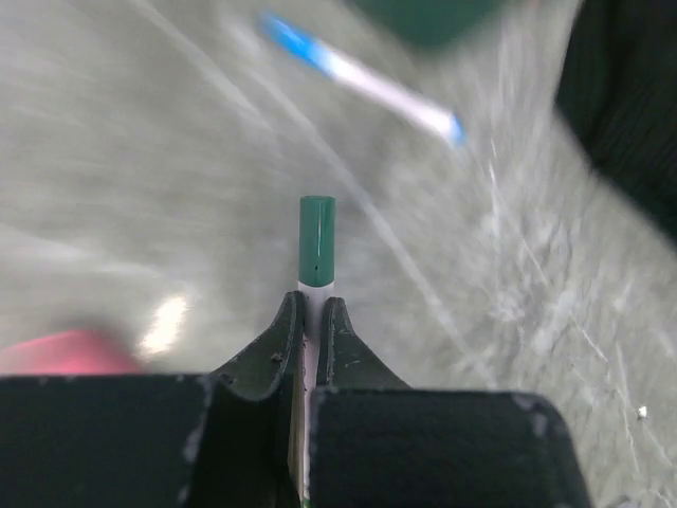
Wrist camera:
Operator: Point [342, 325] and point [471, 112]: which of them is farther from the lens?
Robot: point [471, 112]
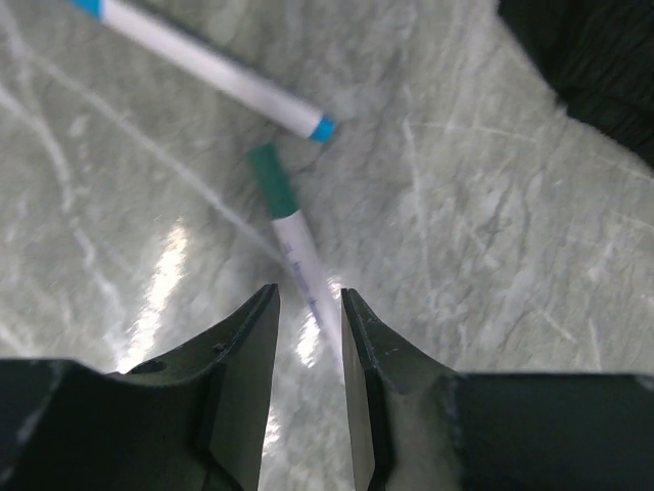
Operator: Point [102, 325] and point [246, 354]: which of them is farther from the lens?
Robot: point [102, 325]
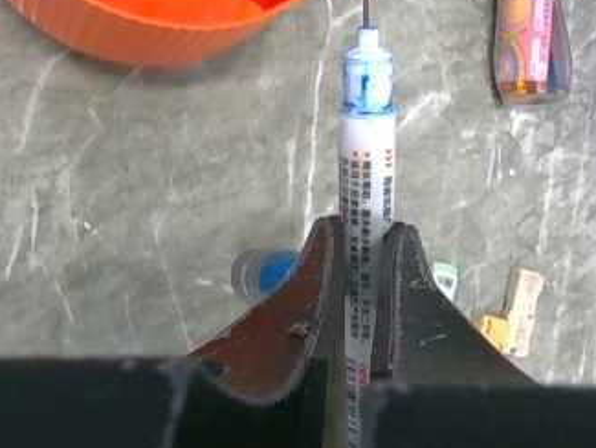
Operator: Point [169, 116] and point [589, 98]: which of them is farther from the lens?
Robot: point [589, 98]
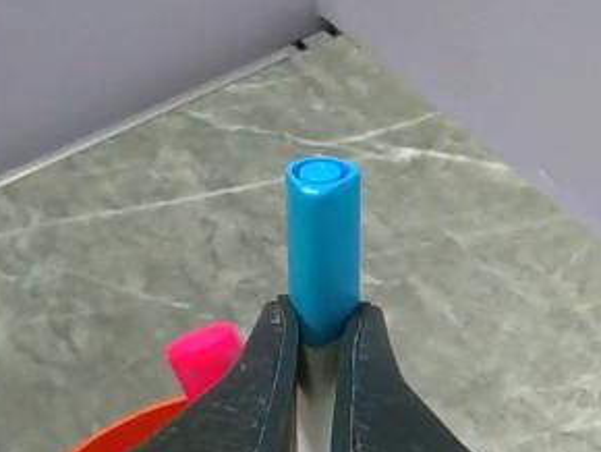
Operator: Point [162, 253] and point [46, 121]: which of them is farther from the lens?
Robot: point [46, 121]
